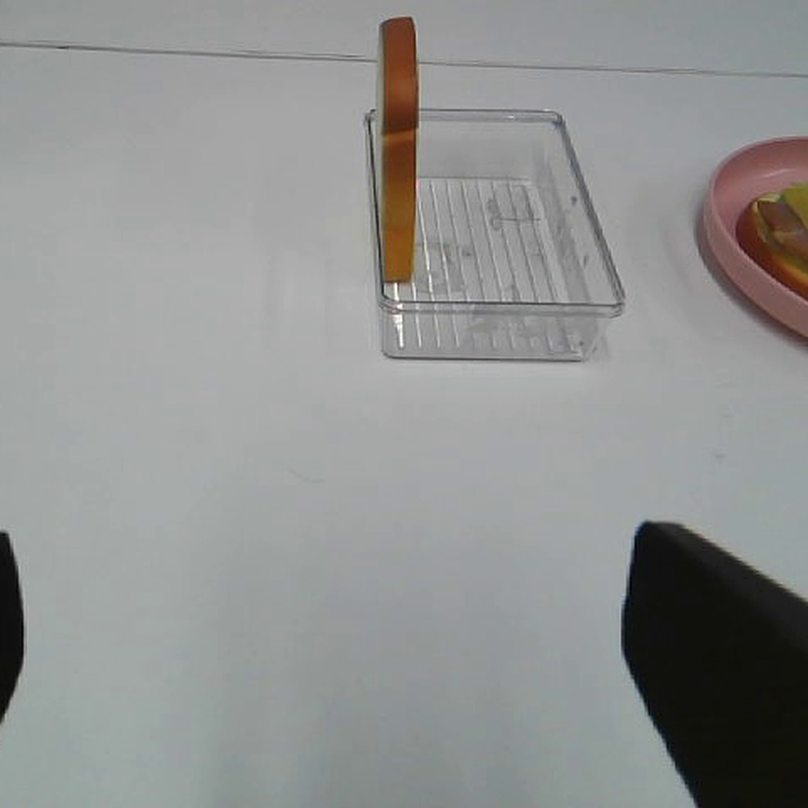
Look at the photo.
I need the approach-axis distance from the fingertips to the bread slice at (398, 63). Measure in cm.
37.8

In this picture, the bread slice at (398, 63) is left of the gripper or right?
right

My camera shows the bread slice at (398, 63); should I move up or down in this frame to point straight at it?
up

